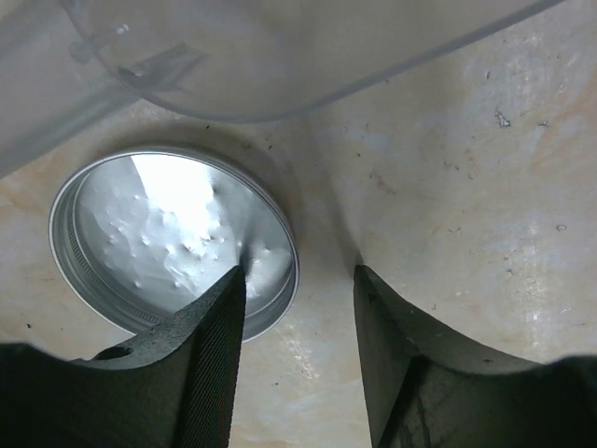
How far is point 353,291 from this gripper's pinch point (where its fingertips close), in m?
0.022

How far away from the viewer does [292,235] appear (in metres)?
0.140

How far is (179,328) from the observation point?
89 mm

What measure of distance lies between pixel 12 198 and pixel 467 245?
16.2cm

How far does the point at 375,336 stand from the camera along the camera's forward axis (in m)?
0.108

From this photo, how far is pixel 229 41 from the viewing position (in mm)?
109

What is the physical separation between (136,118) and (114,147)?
14 mm

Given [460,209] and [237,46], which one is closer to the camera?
[237,46]

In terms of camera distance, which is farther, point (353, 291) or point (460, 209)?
point (353, 291)

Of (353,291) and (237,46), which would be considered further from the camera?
(353,291)

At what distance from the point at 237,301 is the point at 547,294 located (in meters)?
0.115

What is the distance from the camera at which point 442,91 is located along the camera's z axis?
0.113m

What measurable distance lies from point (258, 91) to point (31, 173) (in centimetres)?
8.4

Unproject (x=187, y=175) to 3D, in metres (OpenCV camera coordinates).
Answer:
(-0.036, -0.016, 0.132)

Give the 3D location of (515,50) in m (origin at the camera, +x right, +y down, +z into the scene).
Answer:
(0.058, -0.046, 0.106)

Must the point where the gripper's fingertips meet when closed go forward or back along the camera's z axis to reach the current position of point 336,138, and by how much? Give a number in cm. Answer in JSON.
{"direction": "back", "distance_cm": 2.7}

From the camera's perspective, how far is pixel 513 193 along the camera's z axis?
0.128m

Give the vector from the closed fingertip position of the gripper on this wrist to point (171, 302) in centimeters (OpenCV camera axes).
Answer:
(-5.3, 1.3, 1.5)

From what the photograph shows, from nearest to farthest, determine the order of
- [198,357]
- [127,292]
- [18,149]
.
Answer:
1. [198,357]
2. [18,149]
3. [127,292]

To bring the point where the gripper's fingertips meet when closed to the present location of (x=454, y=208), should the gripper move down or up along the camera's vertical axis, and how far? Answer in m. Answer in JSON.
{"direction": "up", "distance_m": 0.024}

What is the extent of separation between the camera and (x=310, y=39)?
0.108 metres

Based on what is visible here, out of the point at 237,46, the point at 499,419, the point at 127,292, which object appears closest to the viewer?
the point at 499,419

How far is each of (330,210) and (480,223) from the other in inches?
2.00

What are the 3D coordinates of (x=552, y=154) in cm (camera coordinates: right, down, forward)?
(7.7, -2.1, 12.1)

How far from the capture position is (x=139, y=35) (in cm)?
10.9

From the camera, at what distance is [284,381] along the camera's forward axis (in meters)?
0.189

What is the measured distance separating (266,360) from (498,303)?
0.101m
